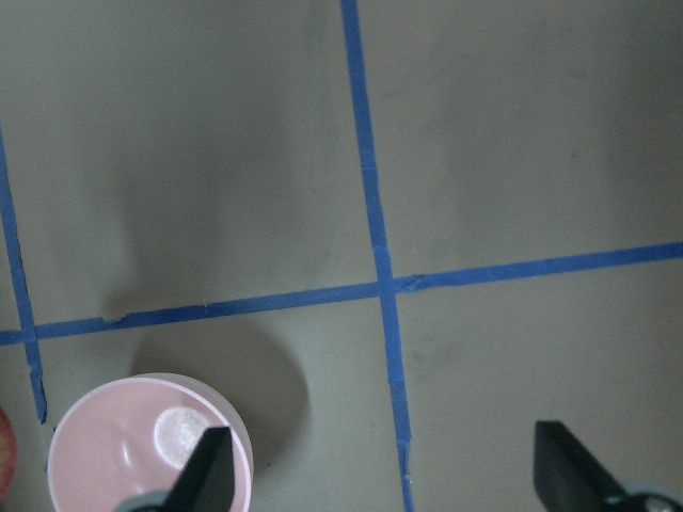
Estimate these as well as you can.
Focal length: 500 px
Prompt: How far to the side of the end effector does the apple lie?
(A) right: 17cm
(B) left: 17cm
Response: (B) left: 17cm

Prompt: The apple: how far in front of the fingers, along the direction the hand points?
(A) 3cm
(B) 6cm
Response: (B) 6cm

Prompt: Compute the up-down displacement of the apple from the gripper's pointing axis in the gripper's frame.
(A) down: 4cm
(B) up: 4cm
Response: (A) down: 4cm

